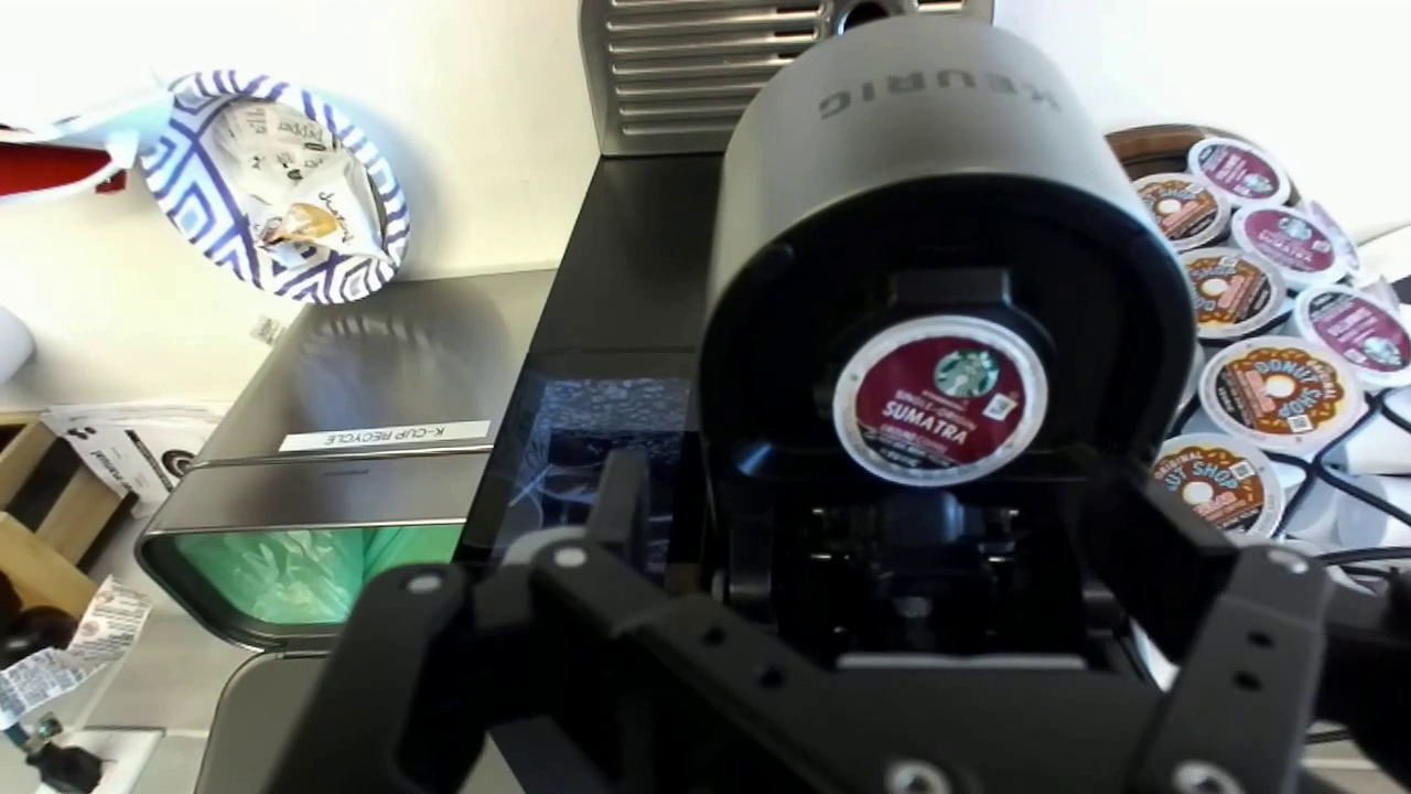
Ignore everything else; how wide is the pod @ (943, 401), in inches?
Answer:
2.0 inches
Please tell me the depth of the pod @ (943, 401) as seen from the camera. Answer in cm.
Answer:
19.4 centimetres
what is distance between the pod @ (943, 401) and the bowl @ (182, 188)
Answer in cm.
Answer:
49.0 centimetres
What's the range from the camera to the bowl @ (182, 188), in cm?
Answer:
48.5 centimetres
